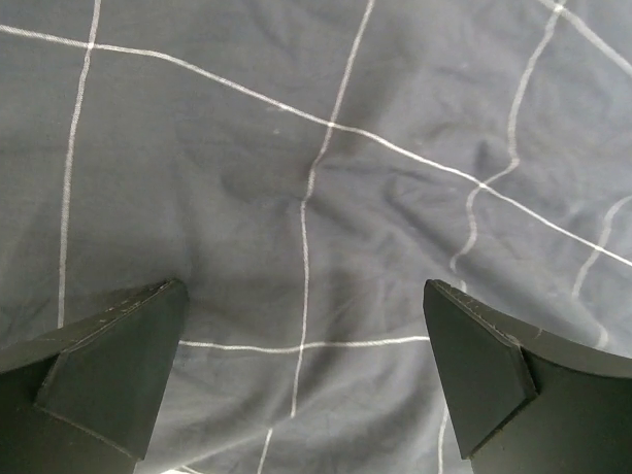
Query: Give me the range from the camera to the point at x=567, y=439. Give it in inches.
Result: 2.6 in
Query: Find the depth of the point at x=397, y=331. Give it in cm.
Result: 17.3 cm
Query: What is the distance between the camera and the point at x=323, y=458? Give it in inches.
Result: 6.7 in
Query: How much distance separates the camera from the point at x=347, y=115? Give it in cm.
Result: 15.8 cm
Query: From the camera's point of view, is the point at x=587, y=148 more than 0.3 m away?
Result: nope
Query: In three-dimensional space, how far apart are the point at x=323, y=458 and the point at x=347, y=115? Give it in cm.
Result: 14.3 cm
